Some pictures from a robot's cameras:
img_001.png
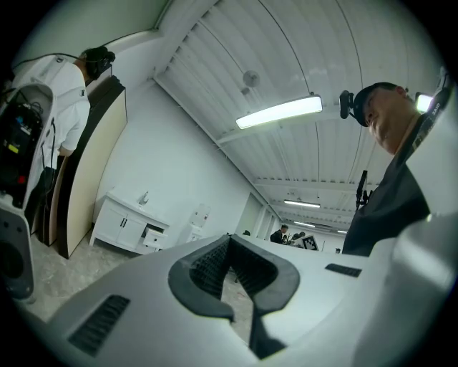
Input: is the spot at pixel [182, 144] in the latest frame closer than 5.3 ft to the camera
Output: no
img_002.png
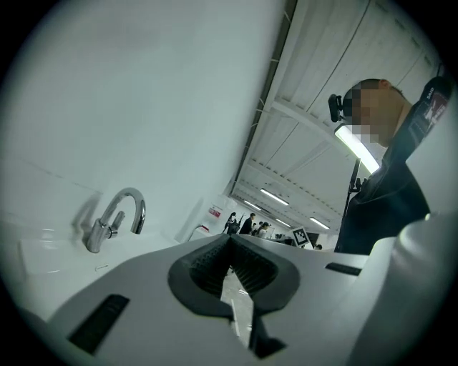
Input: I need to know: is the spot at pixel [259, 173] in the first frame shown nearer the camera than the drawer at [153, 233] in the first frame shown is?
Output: no
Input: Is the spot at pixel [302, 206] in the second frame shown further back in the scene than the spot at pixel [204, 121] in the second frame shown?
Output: yes
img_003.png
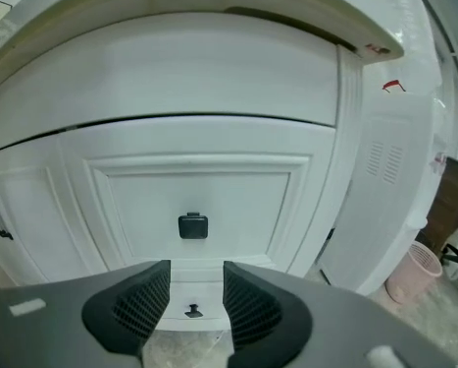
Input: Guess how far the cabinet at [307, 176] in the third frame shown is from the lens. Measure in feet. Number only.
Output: 0.6
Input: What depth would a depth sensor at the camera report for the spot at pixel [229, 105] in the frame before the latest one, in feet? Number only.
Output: 2.4
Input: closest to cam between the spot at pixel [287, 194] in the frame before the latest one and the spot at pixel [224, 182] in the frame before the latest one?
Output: spot at pixel [224, 182] in the frame before the latest one
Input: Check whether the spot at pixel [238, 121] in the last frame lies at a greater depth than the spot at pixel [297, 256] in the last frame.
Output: no
